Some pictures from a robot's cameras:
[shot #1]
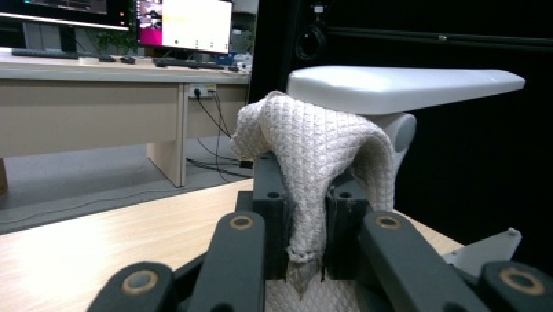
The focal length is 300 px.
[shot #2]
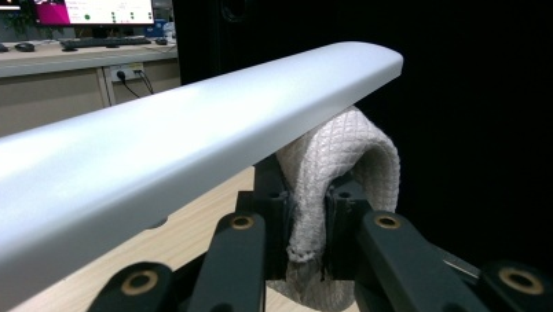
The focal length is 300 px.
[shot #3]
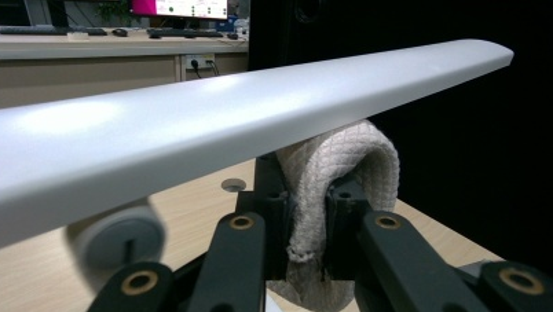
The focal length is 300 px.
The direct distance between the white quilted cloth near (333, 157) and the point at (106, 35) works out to 1.792 metres.
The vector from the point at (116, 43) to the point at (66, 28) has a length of 0.365 metres.
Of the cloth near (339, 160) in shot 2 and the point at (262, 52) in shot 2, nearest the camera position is the cloth near (339, 160) in shot 2.
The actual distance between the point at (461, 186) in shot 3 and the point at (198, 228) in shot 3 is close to 1.036 metres.
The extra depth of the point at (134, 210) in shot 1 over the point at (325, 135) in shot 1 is 0.442 metres.
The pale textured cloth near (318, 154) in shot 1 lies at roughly 0.087 metres from the camera.
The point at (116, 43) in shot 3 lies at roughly 1.396 metres from the camera.
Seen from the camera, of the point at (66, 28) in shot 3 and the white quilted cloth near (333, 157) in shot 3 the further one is the point at (66, 28) in shot 3.
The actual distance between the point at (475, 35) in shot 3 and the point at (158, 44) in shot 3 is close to 1.376 metres.
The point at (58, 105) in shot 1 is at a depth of 1.357 metres.
